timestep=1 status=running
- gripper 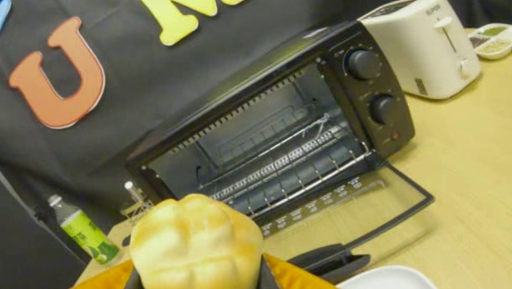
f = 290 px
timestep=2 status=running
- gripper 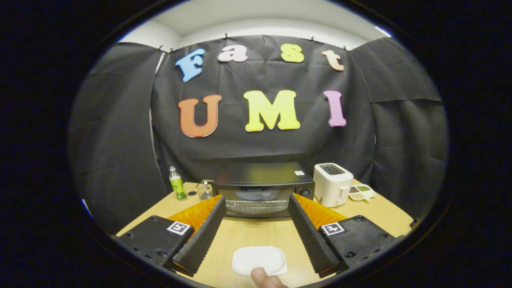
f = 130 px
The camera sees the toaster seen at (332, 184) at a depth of 40.5 cm.
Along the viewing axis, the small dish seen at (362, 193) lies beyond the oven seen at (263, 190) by 7.7 cm.
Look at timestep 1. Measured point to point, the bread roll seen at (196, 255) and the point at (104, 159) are 71.0 cm apart.
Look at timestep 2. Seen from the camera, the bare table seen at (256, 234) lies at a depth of 33.8 cm.
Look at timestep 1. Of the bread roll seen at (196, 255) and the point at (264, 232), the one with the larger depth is the point at (264, 232).
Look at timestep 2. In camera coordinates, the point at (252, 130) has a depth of 79.3 cm.
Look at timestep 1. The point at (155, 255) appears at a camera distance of 11.7 cm.
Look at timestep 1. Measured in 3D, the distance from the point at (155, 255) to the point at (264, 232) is 25.3 cm.
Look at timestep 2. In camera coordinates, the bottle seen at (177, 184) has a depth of 49.8 cm.
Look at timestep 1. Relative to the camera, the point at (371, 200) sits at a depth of 30.5 cm.
